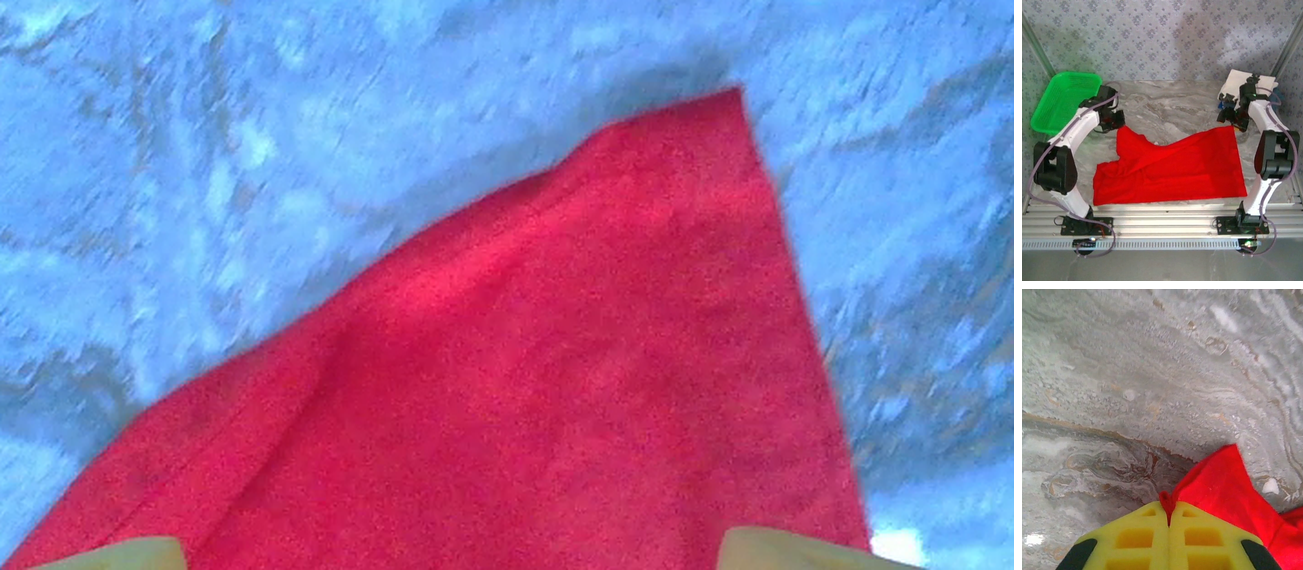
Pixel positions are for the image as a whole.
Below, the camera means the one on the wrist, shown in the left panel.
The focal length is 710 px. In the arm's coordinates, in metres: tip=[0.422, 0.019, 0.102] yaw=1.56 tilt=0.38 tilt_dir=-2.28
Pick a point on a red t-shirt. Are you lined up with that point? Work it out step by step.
Red t-shirt: at (588, 406)
Spot straight below the gripper: (553, 375)
Offset right in the picture ≈ 0.009 m
Offset up in the picture ≈ -0.008 m
Picture right, in the arm's axes = (cos(yaw), sin(yaw)) = (cos(1.56), sin(1.56)) = (0.011, 1.000)
Picture up, in the arm's axes = (-sin(yaw), cos(yaw)) = (-1.000, 0.011)
Move = offset right × picture right + offset up × picture up = 0.009 × (0.011, 1.000) + (-0.008) × (-1.000, 0.011) = (0.008, 0.009) m
Goal = tip + move = (0.422, 0.019) + (0.008, 0.009) = (0.430, 0.028) m
Length of the move = √(0.008² + 0.009²) = 0.012 m
Lined up (within 0.02 m)? 0.012 < 0.02, so yes
